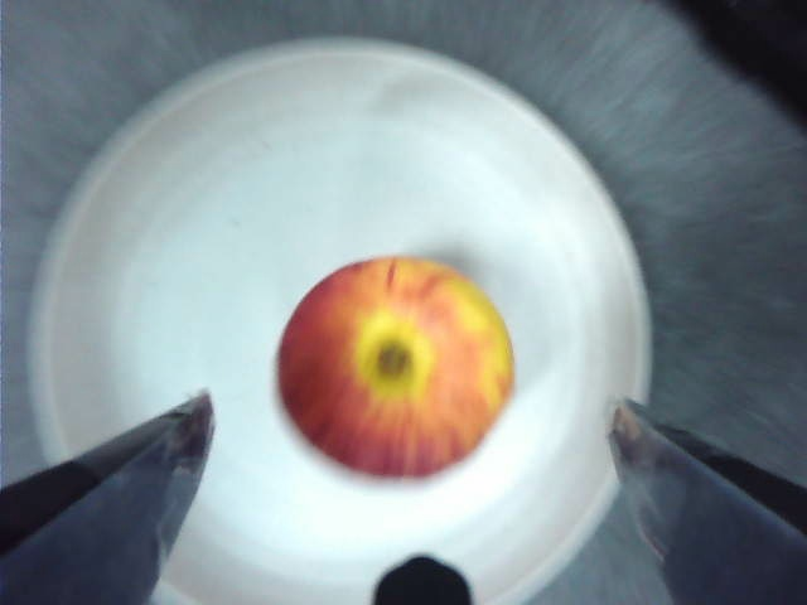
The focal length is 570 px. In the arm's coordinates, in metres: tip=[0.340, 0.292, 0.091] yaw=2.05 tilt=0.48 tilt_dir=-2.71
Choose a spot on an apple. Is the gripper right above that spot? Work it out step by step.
Apple: at (394, 366)
Where the gripper would land: (411, 406)
Offset right in the picture ≈ -0.004 m
Offset up in the picture ≈ 0.010 m
Picture right, in the arm's axes = (cos(yaw), sin(yaw)) = (cos(2.05), sin(2.05)) = (-0.461, 0.887)
Picture up, in the arm's axes = (-sin(yaw), cos(yaw)) = (-0.887, -0.461)
Move = offset right × picture right + offset up × picture up = -0.004 × (-0.461, 0.887) + 0.010 × (-0.887, -0.461) = (-0.007, -0.008) m
Target = tip + move = (0.340, 0.292) + (-0.007, -0.008) = (0.333, 0.284) m
Length of the move = √((-0.007)² + (-0.008)²) = 0.011 m
Lined up (within 0.02 m)? 0.011 < 0.02, so yes
